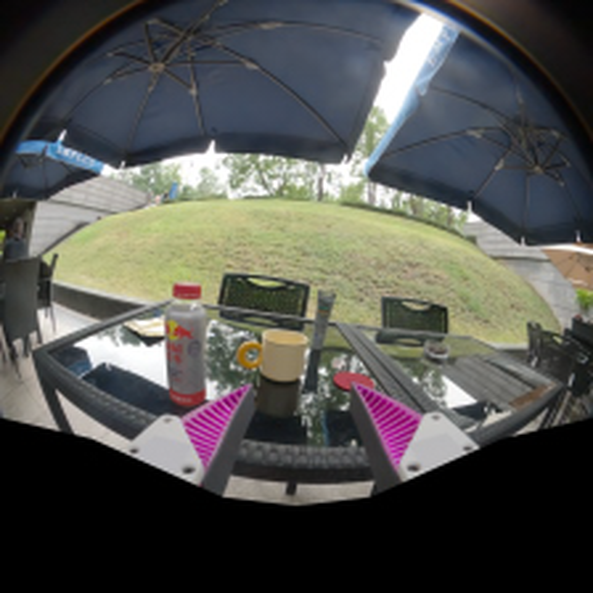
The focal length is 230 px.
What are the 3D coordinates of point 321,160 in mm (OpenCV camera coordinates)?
(209, -1146, 1707)

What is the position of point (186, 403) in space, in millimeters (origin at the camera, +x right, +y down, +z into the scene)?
(-159, 155, 280)

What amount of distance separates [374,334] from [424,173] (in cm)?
181.9

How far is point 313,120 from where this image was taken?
56.84 inches

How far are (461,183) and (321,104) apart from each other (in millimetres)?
1580

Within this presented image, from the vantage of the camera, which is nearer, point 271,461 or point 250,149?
point 271,461

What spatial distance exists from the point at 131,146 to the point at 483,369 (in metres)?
3.247

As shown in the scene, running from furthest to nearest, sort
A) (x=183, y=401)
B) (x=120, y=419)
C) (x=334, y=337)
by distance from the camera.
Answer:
(x=334, y=337) → (x=183, y=401) → (x=120, y=419)

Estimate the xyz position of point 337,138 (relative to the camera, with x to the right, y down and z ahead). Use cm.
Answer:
(34.5, -133.1, 161.0)

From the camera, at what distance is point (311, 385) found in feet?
1.409

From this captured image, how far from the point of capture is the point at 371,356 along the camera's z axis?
623mm

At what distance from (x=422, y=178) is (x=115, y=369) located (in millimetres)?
2514

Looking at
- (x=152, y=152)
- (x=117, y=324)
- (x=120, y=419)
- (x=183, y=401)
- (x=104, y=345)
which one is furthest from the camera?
(x=152, y=152)

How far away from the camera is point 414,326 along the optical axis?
1134mm

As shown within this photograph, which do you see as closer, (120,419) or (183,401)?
(120,419)

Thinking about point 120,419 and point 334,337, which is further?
point 334,337

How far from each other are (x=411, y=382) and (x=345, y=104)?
1.744m

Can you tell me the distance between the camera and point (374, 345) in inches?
28.64

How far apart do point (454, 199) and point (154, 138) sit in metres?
3.139

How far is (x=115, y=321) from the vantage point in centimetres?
53.1

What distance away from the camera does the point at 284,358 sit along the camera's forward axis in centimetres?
40.8

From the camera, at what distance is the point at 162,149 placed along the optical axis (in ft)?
5.536

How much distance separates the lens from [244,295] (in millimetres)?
1187
